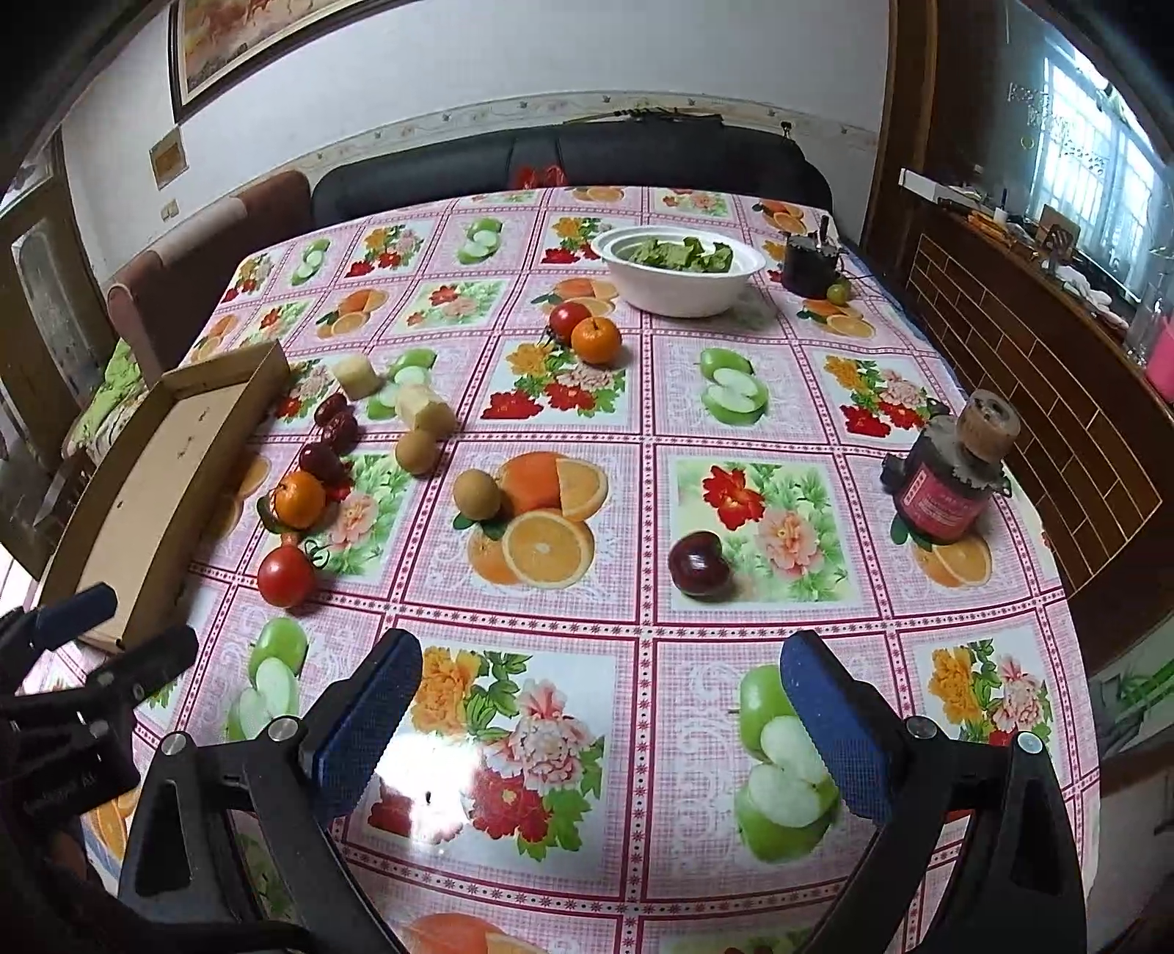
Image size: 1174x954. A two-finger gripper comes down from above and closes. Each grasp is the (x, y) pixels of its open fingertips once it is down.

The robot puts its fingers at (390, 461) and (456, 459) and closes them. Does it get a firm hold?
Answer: Yes

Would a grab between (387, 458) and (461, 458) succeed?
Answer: Yes

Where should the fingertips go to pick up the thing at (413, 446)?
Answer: [[379, 467], [466, 455]]

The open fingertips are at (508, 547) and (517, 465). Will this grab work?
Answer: No

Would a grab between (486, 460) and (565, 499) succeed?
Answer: No

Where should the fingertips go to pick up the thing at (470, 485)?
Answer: [[441, 520], [519, 491]]

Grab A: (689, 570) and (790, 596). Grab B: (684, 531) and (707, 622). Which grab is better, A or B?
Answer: B

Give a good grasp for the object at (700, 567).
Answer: [[646, 560], [748, 588]]

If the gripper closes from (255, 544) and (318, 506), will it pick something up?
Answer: No

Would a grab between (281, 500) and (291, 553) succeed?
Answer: Yes

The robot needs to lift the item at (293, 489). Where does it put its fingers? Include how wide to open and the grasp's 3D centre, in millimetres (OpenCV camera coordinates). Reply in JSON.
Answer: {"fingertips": [[260, 547], [343, 485]], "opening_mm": 68, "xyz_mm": [-182, 7, 231]}

